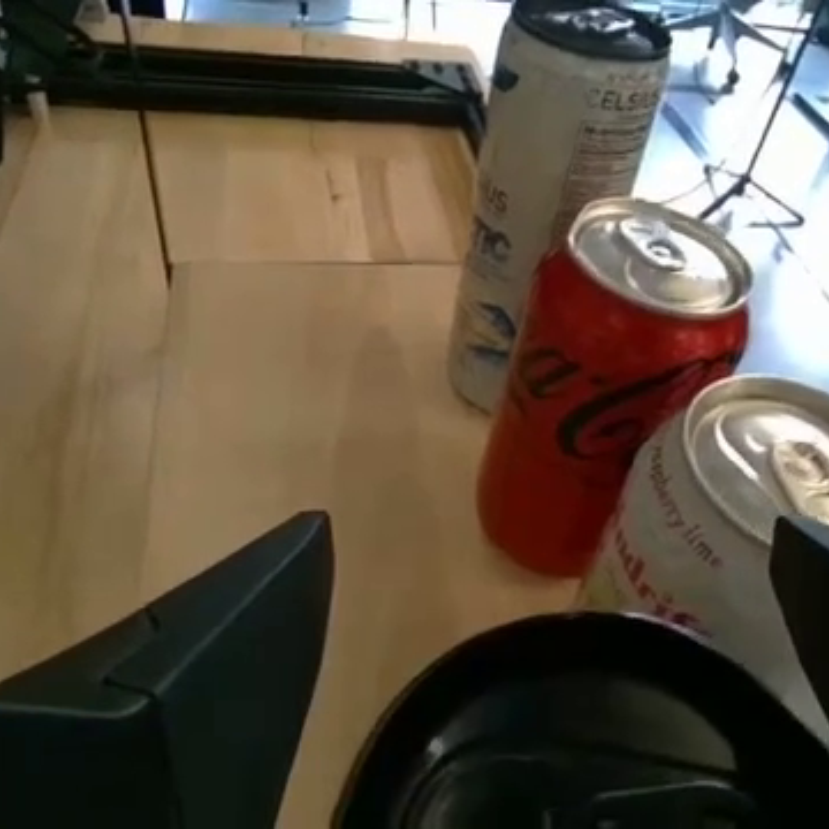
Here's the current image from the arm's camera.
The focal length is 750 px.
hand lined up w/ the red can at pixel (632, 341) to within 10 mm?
No
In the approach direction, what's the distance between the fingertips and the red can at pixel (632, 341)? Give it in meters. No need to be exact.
Around 0.10 m
